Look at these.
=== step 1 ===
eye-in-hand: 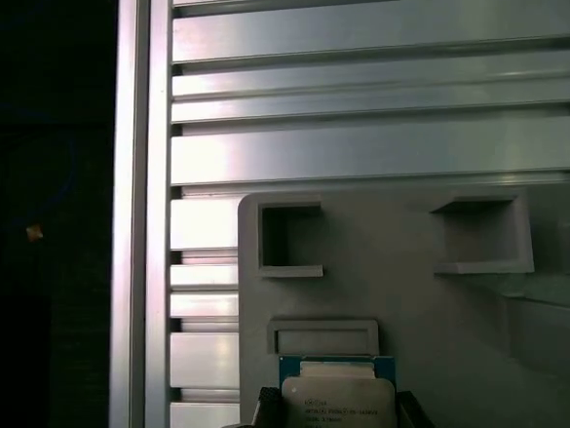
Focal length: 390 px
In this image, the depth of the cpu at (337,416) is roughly 13.8 centimeters.
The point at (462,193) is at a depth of 19.9 centimeters.
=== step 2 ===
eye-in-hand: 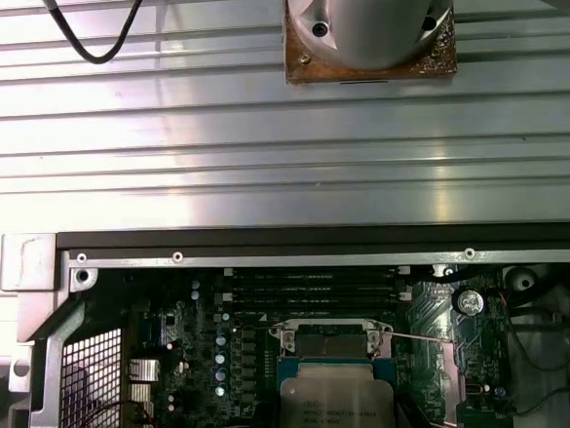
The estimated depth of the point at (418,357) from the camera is 31.9 centimeters.
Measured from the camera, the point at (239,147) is 36.6 centimeters away.
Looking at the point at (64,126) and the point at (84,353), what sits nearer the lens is the point at (84,353).
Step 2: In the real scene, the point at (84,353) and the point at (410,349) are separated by 24.8 centimeters, point to point.
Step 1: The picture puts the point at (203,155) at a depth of 23.0 centimeters.
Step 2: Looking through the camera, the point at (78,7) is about 38.1 centimeters away.
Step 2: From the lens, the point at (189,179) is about 36.2 centimeters away.
